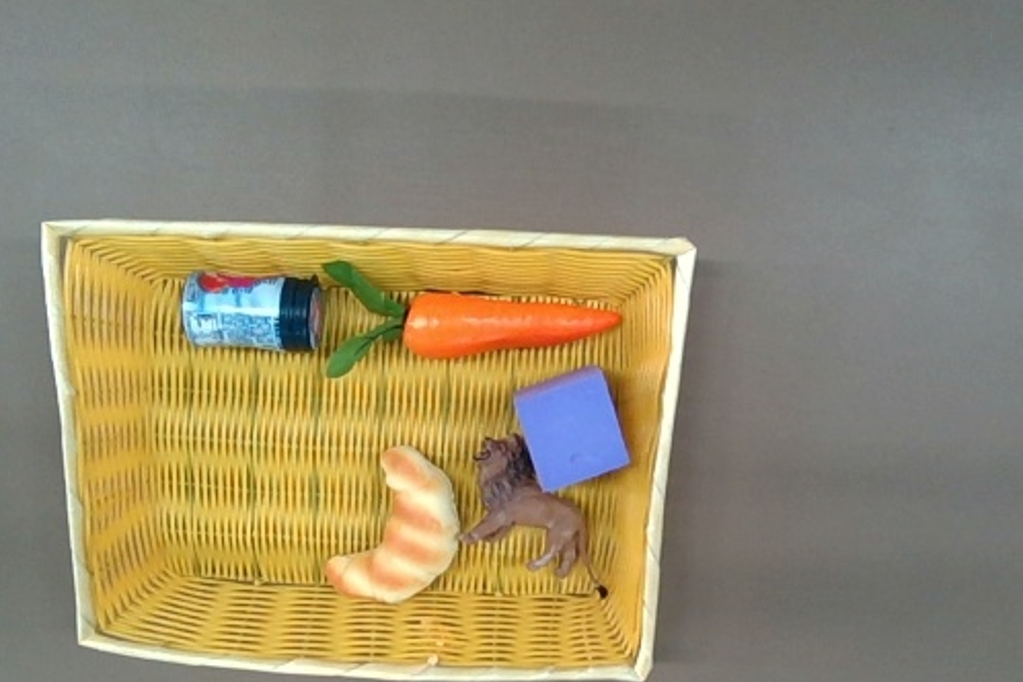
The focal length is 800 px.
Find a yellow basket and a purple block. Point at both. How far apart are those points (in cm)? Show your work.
Yellow basket: at (220, 467), depth ≈ 56.6 cm
Purple block: at (567, 411), depth ≈ 49.9 cm
Gap in the image plane ≈ 24.8 cm
Depth gap = 56.6 - 49.9 = 6.7 cm
Straight-line distance = √(gap in the image plane² + depth gap²) = √(24.8² + 6.7²) = 25.7 cm
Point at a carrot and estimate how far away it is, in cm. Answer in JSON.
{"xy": [440, 327], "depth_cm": 51.1}
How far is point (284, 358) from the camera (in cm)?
54.9
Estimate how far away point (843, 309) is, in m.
0.549
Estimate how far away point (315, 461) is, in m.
0.565
